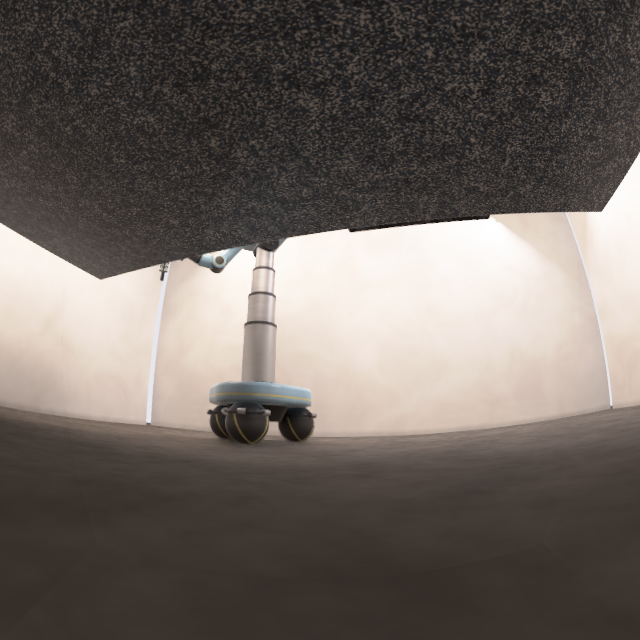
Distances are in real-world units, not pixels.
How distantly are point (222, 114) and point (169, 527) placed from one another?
84.7 centimetres

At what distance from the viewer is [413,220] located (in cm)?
115.3

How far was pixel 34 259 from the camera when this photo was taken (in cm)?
153.7

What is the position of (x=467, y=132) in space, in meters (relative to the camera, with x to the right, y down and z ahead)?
(0.398, -0.506, 0.730)

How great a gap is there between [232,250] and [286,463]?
4.737 feet

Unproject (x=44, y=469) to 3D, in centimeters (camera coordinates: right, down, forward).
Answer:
(-35.6, 19.3, 29.0)

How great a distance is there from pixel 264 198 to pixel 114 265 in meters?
0.95

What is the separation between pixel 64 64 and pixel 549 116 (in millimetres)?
1227

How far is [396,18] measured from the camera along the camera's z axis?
44.8 cm

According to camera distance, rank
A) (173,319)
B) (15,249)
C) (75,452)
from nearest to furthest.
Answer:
1. (75,452)
2. (15,249)
3. (173,319)

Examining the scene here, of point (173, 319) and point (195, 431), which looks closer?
point (195, 431)

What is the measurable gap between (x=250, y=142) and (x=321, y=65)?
304 millimetres

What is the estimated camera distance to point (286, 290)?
2592 millimetres

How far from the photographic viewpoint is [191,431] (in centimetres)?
213.0

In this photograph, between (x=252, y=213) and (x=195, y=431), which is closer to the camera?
(x=252, y=213)

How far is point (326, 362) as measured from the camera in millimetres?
2327

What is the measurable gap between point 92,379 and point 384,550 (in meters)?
2.47

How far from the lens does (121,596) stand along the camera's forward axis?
9.6 cm

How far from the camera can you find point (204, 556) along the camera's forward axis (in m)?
0.17

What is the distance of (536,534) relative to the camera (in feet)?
0.53

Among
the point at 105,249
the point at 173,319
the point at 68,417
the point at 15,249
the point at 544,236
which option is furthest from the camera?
the point at 173,319

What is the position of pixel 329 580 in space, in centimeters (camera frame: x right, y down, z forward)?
(0.5, 14.6, 14.4)

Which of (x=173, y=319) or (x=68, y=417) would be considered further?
(x=173, y=319)
